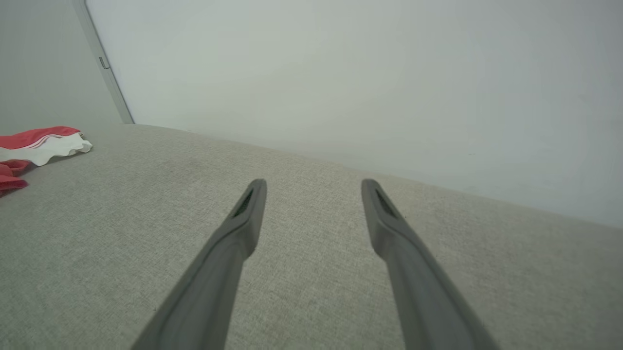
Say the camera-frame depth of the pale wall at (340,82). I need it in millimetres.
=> 447
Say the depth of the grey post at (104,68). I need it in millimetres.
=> 739
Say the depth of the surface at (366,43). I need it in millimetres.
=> 397
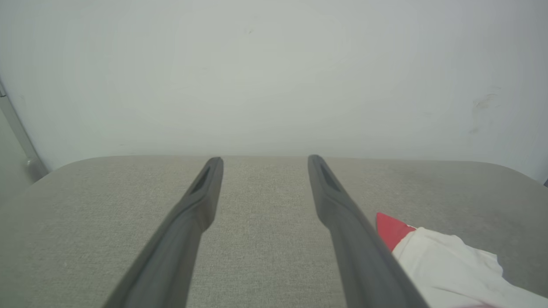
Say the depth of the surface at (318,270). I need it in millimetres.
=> 252
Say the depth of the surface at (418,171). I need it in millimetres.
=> 463
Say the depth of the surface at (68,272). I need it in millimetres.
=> 231
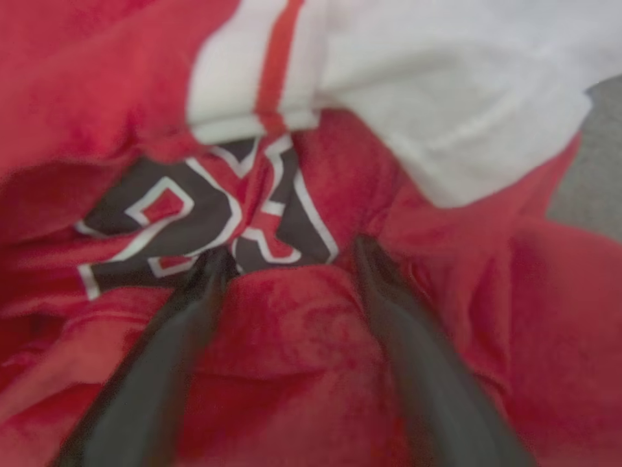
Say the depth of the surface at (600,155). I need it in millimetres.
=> 84
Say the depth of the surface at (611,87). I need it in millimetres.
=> 83
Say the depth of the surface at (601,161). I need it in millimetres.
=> 84
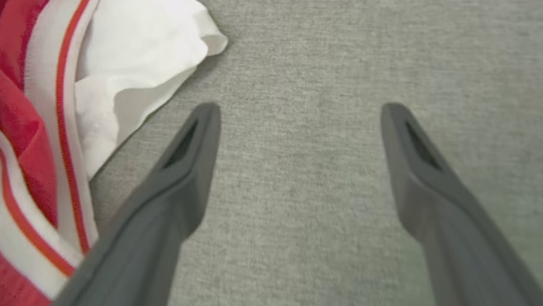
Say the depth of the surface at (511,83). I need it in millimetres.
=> 145
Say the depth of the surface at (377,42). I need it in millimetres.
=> 160
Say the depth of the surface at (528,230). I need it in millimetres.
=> 139
